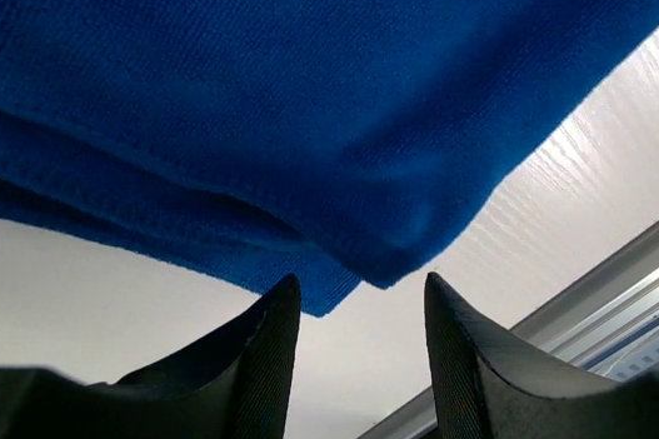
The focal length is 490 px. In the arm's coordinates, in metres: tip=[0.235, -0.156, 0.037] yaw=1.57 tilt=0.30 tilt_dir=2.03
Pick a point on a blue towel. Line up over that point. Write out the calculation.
Blue towel: pixel (245, 103)
Where the gripper would land: (359, 276)
Gap right in the picture ≈ -0.024 m
Gap up in the picture ≈ 0.056 m
Picture right, in the arm's axes = (cos(yaw), sin(yaw)) = (cos(1.57), sin(1.57)) = (0.001, 1.000)
Picture up, in the arm's axes = (-sin(yaw), cos(yaw)) = (-1.000, 0.001)
Move = gap right × picture right + gap up × picture up = -0.024 × (0.001, 1.000) + 0.056 × (-1.000, 0.001) = (-0.056, -0.024) m
Target = tip + move = (0.235, -0.156) + (-0.056, -0.024) = (0.179, -0.180) m
Length of the move = √((-0.056)² + (-0.024)²) = 0.061 m
Lined up to begin with (within 0.02 m)? 0.061 ≥ 0.02, so no
